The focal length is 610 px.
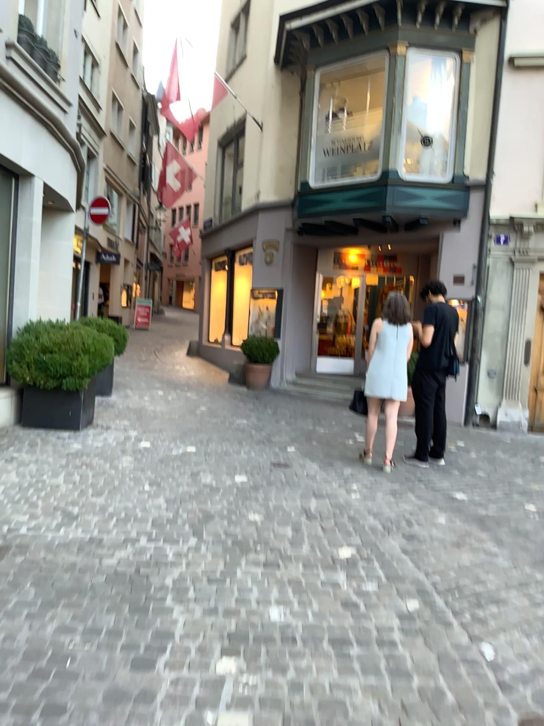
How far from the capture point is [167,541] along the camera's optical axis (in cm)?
347

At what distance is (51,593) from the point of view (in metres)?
2.75

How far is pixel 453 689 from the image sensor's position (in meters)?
2.25

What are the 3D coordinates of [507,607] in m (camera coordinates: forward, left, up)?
(2.96, -1.15, -1.22)

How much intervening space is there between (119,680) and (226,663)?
0.40 meters

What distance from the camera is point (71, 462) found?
15.8 feet

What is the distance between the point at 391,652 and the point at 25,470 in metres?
3.10

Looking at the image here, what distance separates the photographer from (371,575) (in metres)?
3.22

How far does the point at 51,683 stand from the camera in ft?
6.92

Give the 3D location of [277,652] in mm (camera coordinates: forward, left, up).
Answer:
(2414, -27, -1180)

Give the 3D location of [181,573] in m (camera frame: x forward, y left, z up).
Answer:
(3.07, 0.45, -1.10)

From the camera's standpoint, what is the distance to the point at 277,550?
3.48 metres

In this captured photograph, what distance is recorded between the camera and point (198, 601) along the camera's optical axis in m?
2.78

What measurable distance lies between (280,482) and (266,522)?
92 centimetres

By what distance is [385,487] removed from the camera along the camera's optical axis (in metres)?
4.95
